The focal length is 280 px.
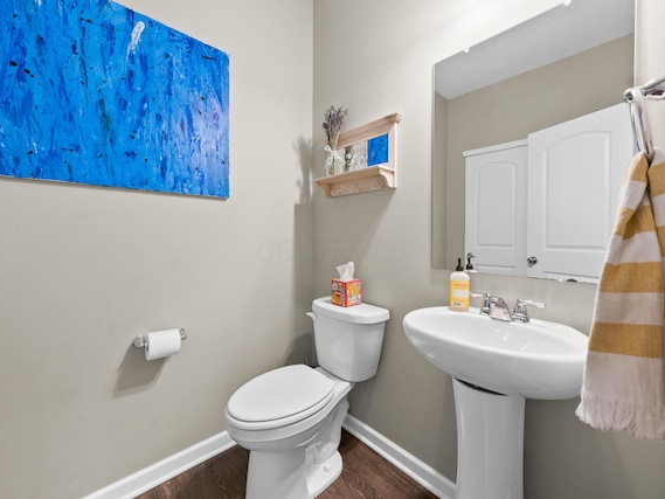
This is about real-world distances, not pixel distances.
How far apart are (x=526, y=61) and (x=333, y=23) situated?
116 cm

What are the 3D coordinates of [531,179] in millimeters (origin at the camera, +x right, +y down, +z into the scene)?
(703, -248, 1011)

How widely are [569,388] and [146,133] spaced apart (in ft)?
5.58

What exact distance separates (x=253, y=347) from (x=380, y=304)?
751mm

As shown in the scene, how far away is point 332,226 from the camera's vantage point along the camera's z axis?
1.70 meters

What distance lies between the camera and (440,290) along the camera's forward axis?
123cm

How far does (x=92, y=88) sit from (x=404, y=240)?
143cm

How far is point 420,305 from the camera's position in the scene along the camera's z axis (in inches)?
51.2

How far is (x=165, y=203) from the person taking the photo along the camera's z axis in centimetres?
129

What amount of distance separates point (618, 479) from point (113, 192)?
2001 millimetres

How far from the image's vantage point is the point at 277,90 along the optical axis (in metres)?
1.66

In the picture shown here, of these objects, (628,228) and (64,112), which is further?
(64,112)

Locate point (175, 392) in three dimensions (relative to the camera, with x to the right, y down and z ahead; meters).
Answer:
(-0.74, 0.67, 1.33)

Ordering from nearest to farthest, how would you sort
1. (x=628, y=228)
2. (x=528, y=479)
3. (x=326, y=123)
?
(x=628, y=228) < (x=528, y=479) < (x=326, y=123)

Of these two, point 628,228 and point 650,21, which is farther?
point 650,21

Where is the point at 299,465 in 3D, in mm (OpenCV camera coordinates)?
(-133, 873, 1147)

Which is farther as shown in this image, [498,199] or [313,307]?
[313,307]

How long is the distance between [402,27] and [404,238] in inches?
39.3

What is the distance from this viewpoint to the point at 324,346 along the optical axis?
57.9 inches

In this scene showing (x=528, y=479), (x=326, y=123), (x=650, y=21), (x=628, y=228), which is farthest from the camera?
(x=326, y=123)

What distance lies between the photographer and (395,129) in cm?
136

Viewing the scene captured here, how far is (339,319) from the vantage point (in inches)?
54.7

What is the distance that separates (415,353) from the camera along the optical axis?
1.33 metres
